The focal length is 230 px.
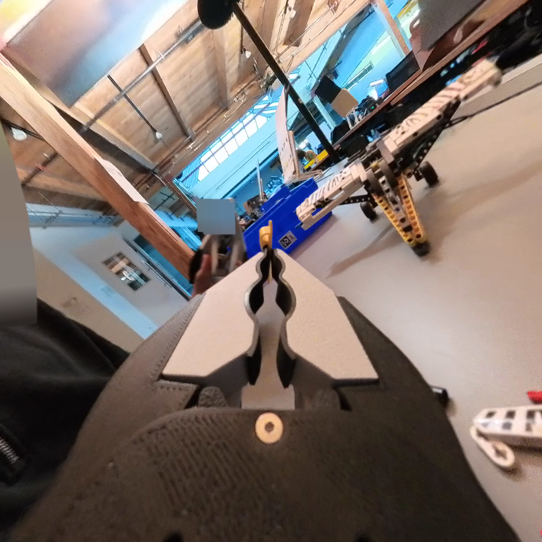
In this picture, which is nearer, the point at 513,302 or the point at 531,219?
the point at 513,302

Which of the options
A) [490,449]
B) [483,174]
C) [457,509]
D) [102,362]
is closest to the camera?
[457,509]

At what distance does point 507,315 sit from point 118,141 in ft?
16.924

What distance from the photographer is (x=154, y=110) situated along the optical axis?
432.2 cm

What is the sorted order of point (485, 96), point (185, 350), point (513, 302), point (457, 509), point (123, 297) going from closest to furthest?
1. point (457, 509)
2. point (185, 350)
3. point (513, 302)
4. point (485, 96)
5. point (123, 297)

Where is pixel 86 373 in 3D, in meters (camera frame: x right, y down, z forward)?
(-0.227, 0.126, 0.279)

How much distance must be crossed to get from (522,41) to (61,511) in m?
2.230

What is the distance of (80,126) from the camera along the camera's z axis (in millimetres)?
3275

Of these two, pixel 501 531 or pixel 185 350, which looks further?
pixel 185 350

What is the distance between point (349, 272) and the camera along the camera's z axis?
29.2 cm

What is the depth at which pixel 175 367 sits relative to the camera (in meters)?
0.066

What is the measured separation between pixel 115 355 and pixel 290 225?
42.6 centimetres

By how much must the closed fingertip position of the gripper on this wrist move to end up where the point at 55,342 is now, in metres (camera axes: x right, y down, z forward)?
(-0.265, 0.103, 0.126)

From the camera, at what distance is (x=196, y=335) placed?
7.6cm

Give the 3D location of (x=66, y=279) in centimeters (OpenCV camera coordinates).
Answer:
(-316.2, 13.3, 351.1)

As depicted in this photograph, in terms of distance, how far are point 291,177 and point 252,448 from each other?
4.577 feet

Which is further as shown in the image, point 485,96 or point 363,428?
point 485,96

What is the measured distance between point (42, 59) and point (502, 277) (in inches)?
117.20

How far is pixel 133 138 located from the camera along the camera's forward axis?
4538 millimetres

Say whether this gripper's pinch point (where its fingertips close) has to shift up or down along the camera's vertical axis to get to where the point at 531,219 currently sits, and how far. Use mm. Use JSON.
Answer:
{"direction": "up", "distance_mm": 24}

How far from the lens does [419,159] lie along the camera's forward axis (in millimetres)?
281

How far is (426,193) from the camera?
314 mm

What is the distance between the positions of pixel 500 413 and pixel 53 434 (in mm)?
330

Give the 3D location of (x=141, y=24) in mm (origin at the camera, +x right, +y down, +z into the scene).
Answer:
(-1030, -1954, 1806)

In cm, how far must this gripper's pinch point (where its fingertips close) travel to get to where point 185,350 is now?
9.4

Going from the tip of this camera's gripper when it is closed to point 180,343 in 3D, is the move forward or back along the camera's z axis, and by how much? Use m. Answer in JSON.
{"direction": "back", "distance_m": 0.079}

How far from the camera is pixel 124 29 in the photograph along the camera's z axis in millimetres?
1795
